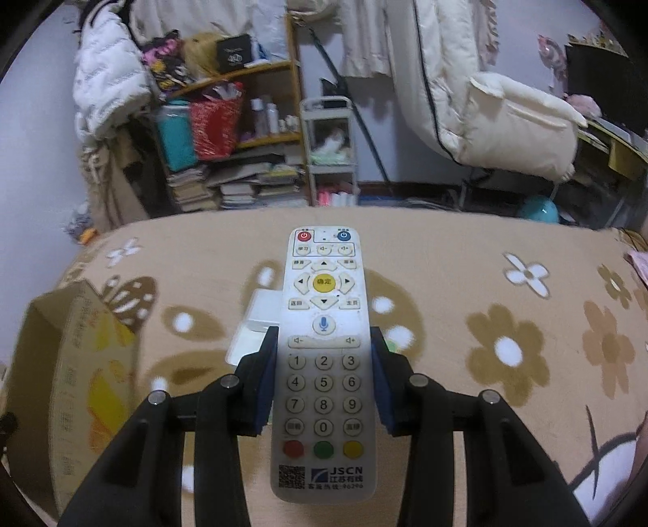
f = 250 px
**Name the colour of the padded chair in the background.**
Cream or off-white

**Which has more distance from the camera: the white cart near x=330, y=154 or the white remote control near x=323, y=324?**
The white cart

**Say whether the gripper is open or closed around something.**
The gripper is closed around the object between its jaws.

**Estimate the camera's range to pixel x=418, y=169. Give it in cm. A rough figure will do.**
Approx. 122 cm

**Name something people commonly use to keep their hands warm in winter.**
Gloves or mittens

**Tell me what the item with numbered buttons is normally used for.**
It is used to control a TV or set-top box from a distance.

